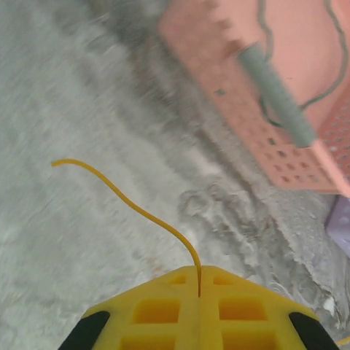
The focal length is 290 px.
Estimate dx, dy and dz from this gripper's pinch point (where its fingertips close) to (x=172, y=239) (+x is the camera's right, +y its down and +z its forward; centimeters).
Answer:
(-1.0, 1.6, 13.7)

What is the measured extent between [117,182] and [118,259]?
55mm

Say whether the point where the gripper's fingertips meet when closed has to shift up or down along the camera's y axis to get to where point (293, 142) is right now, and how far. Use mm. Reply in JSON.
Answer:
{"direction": "up", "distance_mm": 59}

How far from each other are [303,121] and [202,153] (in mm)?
90

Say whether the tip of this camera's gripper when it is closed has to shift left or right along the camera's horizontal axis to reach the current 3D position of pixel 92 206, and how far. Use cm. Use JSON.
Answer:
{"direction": "left", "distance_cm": 6.5}

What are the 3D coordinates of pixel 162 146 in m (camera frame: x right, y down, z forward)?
(-0.010, -0.023, 0.233)

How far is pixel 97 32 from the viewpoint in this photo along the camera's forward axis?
0.22 m

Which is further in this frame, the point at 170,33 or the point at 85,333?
the point at 170,33

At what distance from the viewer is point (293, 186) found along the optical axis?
0.26 meters

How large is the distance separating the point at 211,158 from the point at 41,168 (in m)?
0.14

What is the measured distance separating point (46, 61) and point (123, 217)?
120 mm

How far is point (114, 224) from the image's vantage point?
0.689ft

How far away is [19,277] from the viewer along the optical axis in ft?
0.59

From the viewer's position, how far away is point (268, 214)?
27.9 centimetres

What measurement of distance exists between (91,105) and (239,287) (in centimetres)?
17.6

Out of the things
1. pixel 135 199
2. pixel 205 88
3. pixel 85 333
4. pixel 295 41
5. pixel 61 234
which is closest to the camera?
pixel 85 333

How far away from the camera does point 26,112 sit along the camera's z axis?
191 mm

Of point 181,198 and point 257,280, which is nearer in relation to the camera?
point 181,198

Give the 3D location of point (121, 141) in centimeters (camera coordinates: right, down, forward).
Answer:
(-4.0, -2.5, 21.8)

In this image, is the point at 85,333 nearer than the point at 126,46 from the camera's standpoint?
Yes

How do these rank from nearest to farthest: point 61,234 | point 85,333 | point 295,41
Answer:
point 85,333
point 61,234
point 295,41

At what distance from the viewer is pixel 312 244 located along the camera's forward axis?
1.002 feet

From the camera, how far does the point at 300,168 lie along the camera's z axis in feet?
0.76

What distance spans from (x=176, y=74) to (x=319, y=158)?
0.14 m

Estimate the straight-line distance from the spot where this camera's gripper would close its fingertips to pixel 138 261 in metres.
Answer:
0.13

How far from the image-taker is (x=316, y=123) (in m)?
0.32

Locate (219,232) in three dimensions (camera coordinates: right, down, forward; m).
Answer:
(0.040, 0.051, 0.251)
